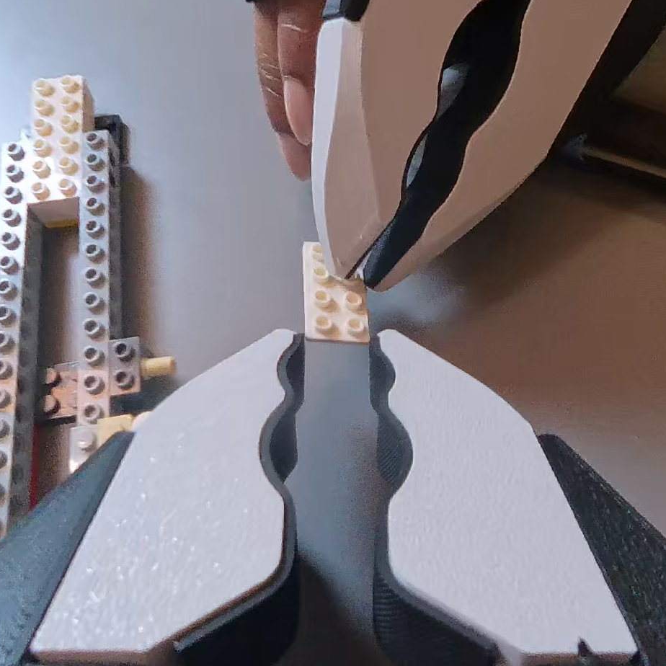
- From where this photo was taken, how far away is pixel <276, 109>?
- roughly 16.3 cm
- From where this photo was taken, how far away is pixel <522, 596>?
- roughly 6.7 cm
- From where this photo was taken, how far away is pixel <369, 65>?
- roughly 12.3 cm
